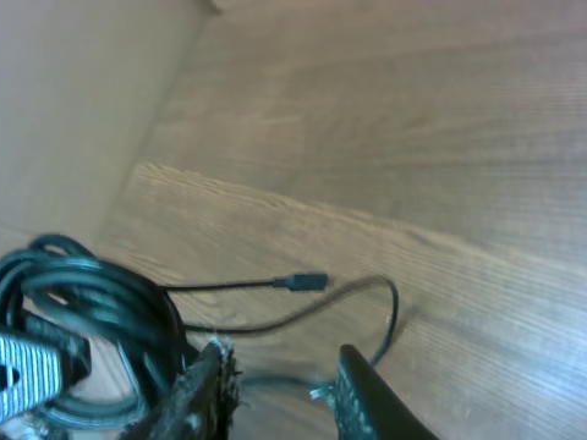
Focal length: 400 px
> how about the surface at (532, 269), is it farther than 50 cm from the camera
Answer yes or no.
No.
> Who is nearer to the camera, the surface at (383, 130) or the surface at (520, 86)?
For the surface at (383, 130) versus the surface at (520, 86), closer to the camera is the surface at (520, 86).
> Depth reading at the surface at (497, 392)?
The surface at (497, 392) has a depth from the camera of 29.6 cm.
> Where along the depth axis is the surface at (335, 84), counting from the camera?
Relative to the camera, the surface at (335, 84) sits at a depth of 54.2 cm.
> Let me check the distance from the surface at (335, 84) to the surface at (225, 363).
The distance separating the surface at (335, 84) and the surface at (225, 363) is roughly 51.3 cm.
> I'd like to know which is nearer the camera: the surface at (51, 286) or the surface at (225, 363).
From the camera's viewpoint, the closer of the surface at (51, 286) and the surface at (225, 363) is the surface at (225, 363).
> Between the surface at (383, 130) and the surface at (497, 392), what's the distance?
The surface at (383, 130) and the surface at (497, 392) sit about 28.9 cm from each other.
